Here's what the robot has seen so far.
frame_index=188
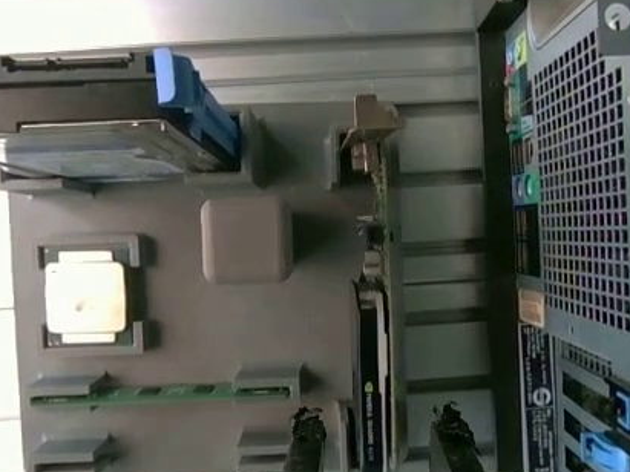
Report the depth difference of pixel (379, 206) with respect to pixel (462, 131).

-7.5 centimetres.

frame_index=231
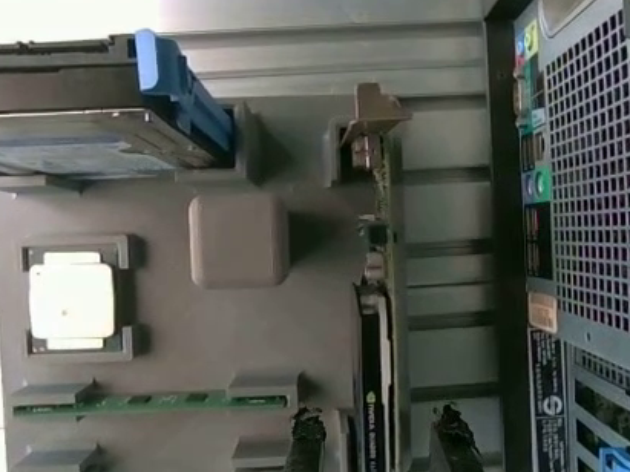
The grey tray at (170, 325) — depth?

32.6 centimetres.

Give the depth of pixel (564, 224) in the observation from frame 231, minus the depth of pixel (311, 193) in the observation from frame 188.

-8.5 centimetres.

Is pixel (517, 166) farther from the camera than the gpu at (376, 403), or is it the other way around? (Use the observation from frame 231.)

Pixel (517, 166).

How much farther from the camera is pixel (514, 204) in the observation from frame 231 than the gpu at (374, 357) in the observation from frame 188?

4.4 centimetres.

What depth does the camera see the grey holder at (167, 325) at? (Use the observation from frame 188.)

34.3 centimetres.

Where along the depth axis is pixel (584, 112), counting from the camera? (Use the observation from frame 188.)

23.6 centimetres.

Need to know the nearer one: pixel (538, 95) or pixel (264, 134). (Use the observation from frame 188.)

Pixel (538, 95).

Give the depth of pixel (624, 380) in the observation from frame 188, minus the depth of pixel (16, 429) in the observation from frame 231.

-12.2 centimetres.

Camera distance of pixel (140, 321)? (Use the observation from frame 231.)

32.6 centimetres.

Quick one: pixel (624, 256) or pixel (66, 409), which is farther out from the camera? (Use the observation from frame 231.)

Pixel (66, 409).

